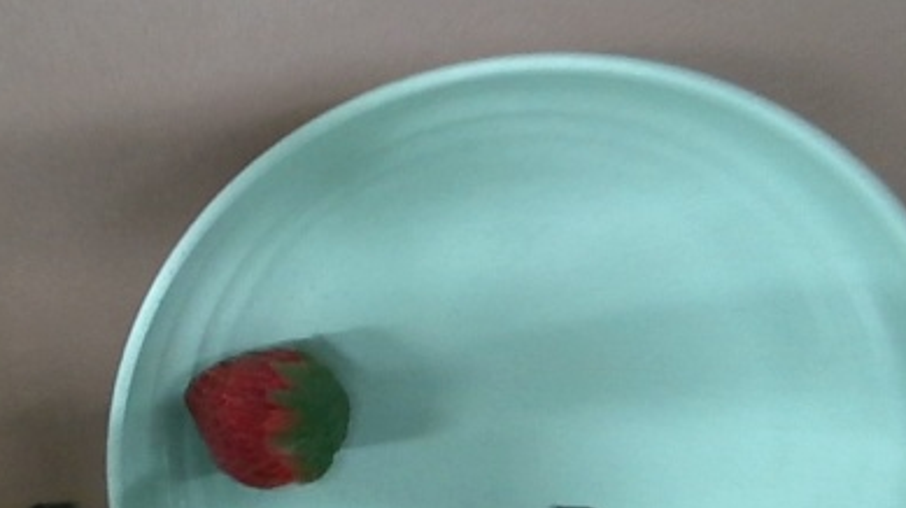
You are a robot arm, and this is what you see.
Pretend the robot grabs the mint-green plate near (602, 283) and brings it to the red strawberry near (269, 411). Does the gripper carry it left or right in the frame? left
Please say whether the red strawberry near (269, 411) is narrow enough for gripper fingers that open to 80 mm. Yep.
To be placed on the red strawberry near (269, 411), does the mint-green plate near (602, 283) have to go down or up in the frame? down
